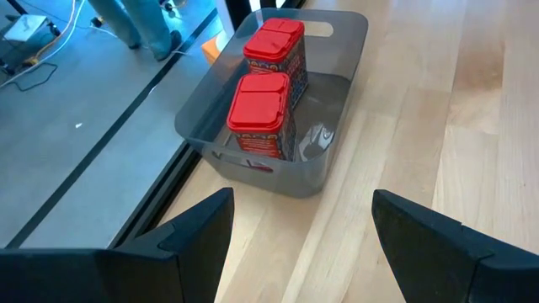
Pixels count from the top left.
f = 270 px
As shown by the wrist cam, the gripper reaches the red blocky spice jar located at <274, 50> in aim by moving up.
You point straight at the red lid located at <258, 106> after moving 2.2 cm left and 1.5 cm up.
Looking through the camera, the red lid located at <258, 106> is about 23.1 cm away.
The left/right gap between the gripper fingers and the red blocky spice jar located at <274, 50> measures 0.9 cm left.
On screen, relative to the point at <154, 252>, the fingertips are higher.
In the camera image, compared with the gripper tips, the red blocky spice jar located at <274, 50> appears higher.
